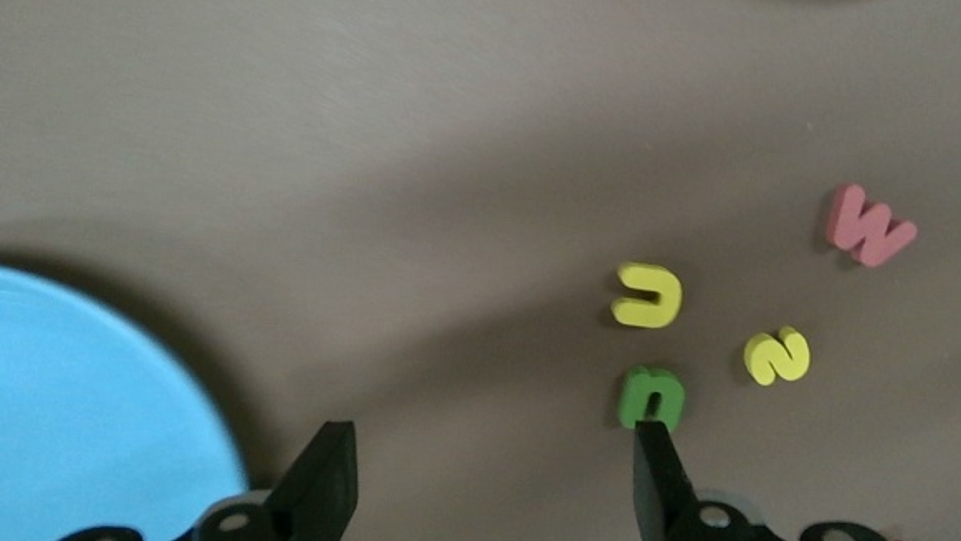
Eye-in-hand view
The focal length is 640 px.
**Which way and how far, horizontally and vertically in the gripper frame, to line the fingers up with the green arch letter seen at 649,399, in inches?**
2.2 inches right, then 1.0 inches down

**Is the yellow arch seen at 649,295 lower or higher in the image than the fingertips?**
higher

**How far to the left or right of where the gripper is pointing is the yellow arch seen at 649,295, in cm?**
5.6 centimeters right

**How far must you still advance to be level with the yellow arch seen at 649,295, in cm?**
9.4 centimeters

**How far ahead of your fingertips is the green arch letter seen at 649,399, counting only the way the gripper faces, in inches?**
3.7 inches

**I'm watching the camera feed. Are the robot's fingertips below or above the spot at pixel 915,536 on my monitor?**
above

